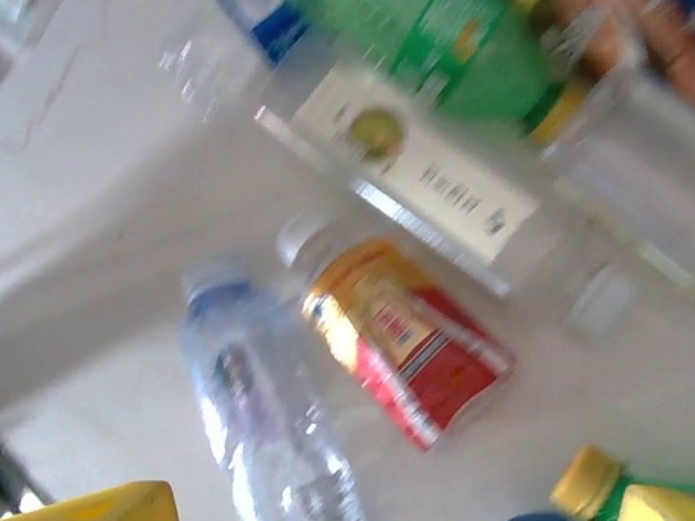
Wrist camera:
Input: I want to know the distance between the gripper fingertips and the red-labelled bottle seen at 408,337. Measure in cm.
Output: 16.5cm
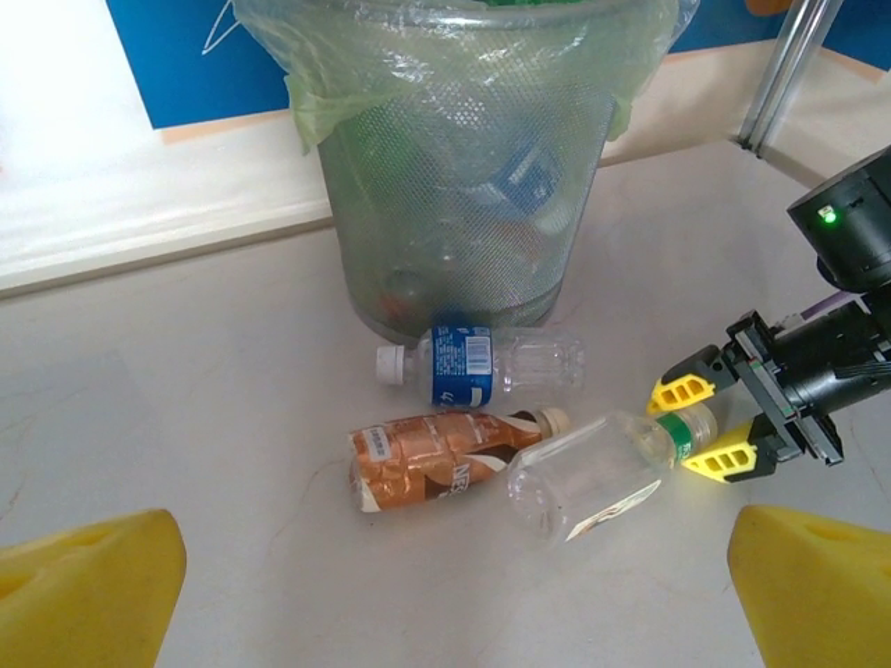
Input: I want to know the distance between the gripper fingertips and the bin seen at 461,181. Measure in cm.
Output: 29.0cm
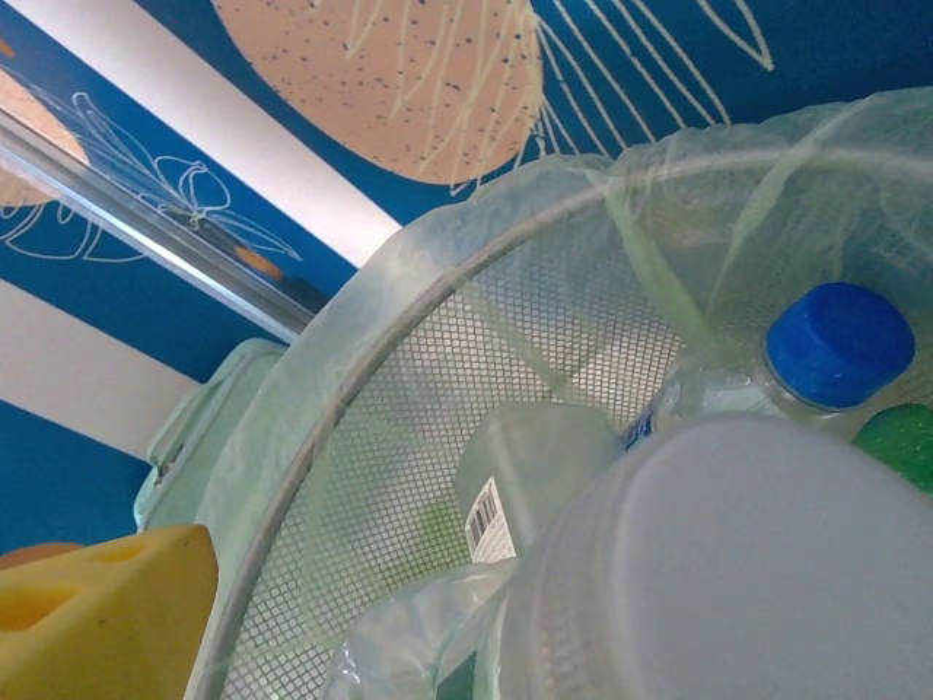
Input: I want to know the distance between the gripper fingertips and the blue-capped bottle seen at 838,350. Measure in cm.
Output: 11.6cm
